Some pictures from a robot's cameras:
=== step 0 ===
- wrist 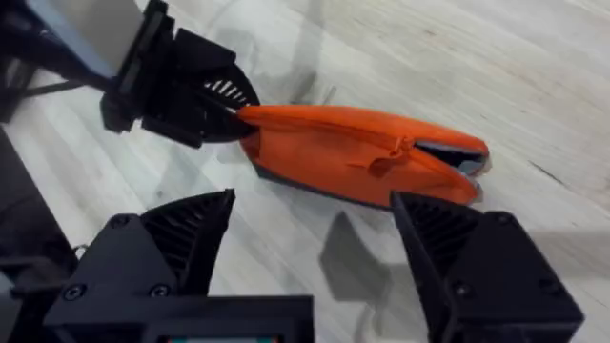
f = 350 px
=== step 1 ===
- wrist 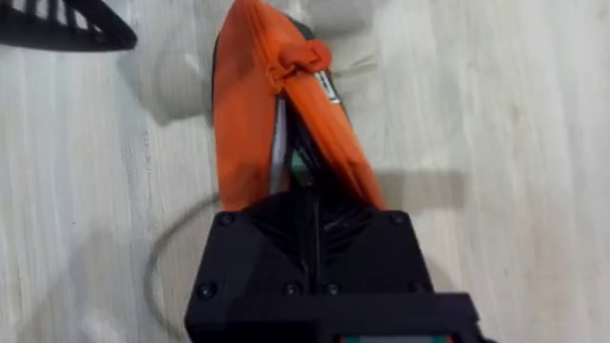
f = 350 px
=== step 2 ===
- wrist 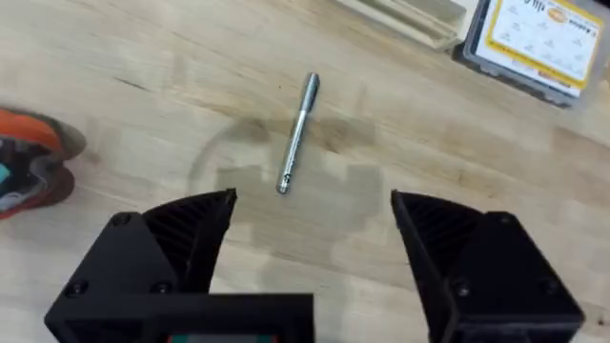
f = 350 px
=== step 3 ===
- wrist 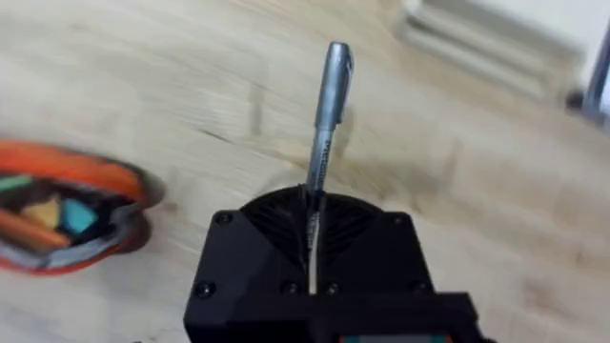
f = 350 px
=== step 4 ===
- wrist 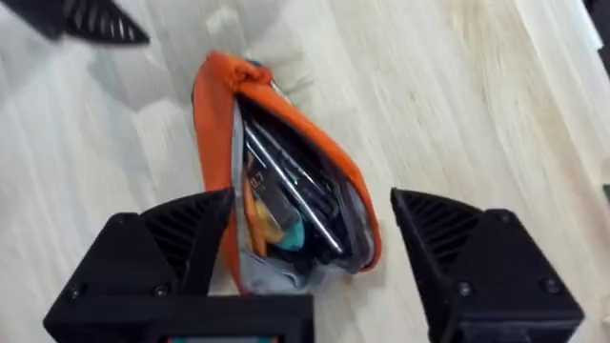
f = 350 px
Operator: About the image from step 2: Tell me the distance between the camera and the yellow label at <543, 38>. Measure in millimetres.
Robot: 428
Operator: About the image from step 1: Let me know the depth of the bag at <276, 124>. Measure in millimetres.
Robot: 198
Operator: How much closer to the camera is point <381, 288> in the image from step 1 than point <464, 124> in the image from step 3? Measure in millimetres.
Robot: 261
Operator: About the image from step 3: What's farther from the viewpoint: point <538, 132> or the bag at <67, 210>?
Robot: point <538, 132>
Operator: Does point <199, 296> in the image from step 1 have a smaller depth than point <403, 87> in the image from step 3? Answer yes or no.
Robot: yes
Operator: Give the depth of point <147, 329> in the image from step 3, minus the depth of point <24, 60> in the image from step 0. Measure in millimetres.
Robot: 88
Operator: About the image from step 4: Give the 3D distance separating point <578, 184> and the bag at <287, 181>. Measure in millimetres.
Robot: 349
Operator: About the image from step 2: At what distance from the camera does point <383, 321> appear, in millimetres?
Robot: 441
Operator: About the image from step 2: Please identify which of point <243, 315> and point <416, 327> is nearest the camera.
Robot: point <243, 315>
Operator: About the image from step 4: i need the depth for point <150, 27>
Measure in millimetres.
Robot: 348
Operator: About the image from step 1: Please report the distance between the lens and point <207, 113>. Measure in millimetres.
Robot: 271
